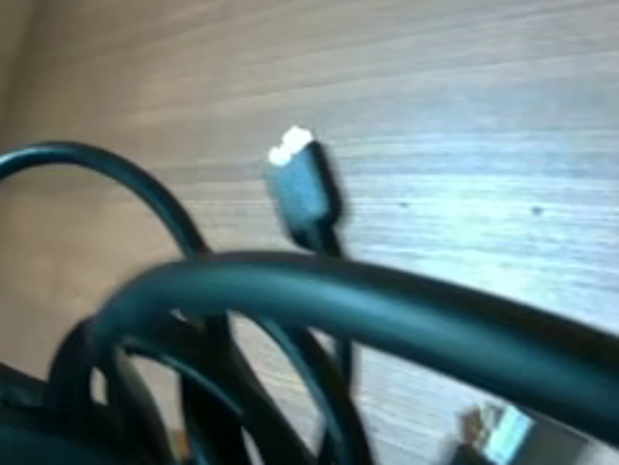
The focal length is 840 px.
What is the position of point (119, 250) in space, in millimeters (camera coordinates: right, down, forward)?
(-167, 16, 714)

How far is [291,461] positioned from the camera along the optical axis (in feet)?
0.450

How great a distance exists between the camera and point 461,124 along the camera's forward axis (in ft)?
1.602

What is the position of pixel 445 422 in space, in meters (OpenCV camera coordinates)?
(0.068, 0.098, 0.446)

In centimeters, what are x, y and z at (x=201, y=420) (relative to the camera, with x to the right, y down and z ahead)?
(-1.8, 3.1, 13.7)

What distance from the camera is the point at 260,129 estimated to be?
61.7 cm

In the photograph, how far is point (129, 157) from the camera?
73.9 cm

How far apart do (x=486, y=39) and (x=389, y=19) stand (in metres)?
0.082

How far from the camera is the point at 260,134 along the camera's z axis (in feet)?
2.020

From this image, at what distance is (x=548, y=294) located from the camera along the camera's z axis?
42.6 cm

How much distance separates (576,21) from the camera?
1.486 ft

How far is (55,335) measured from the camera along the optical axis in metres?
0.755

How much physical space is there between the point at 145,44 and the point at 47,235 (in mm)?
217

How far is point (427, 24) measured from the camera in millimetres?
525

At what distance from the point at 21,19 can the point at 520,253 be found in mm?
757

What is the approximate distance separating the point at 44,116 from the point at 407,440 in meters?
0.603
